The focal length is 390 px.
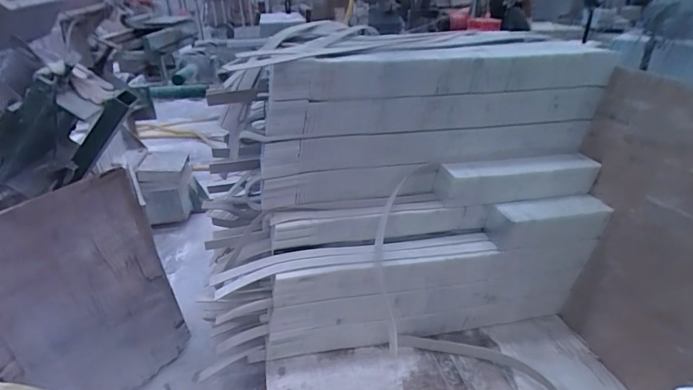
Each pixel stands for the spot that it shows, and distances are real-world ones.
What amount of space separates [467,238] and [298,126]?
24.28 inches

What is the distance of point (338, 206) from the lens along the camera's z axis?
47.90 inches

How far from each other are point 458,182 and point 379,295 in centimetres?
41.0

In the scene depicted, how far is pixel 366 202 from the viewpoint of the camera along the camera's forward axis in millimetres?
1223

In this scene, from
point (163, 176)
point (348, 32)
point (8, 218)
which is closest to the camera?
point (8, 218)

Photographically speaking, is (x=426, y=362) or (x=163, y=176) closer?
(x=426, y=362)

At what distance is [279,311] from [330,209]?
1.082ft

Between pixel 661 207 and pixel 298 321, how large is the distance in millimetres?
1037

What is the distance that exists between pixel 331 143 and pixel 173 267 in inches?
51.19

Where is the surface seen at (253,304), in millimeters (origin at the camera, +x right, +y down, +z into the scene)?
(-272, 319, 1144)

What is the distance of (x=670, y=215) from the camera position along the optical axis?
1021mm

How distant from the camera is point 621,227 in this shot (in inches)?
45.04

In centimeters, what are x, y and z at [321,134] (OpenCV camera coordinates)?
(-7.2, -17.4, 113.4)

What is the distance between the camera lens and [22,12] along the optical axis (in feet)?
3.148

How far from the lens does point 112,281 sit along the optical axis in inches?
50.94

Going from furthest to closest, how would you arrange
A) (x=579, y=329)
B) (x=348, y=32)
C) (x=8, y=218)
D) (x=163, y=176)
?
(x=163, y=176) > (x=348, y=32) > (x=579, y=329) > (x=8, y=218)

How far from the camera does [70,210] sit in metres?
1.165

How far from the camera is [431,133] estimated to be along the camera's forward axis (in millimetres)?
1168

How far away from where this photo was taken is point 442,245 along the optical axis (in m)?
1.207

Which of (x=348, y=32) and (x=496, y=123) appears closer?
(x=496, y=123)

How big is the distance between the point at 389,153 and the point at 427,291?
1.425 ft

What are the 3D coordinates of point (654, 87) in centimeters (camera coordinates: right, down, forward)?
(85.1, -29.8, 108.5)

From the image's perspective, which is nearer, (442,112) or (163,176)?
(442,112)
